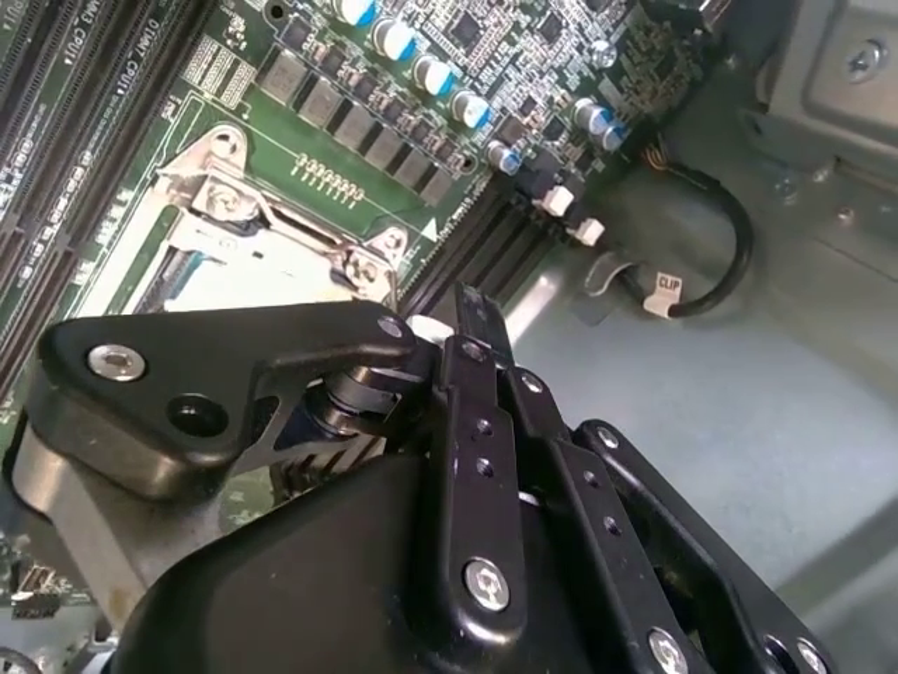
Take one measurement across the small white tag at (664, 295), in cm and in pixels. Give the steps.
Physical size: about 1.3 cm
Edge pixels: (655, 315), (673, 277)
Apparent size = sqrt((673 - 655)^2 + (315 - 277)^2) = 42 px
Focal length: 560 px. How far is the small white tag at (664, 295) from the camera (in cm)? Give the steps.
Distance from the camera = focal length * physical size / apparent size = 560 * 1.3 / 42 = 17.3 cm
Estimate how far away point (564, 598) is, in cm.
7.5
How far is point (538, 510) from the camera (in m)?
0.090
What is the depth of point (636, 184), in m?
0.194
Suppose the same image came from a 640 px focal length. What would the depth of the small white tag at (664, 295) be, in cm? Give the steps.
Distance from the camera = focal length * physical size / apparent size = 640 * 1.3 / 42 = 19.8 cm
